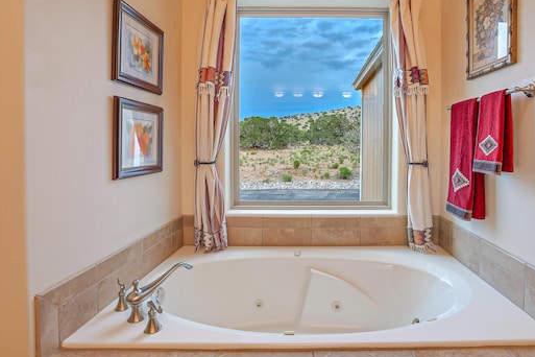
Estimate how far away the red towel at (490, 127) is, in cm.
135.1
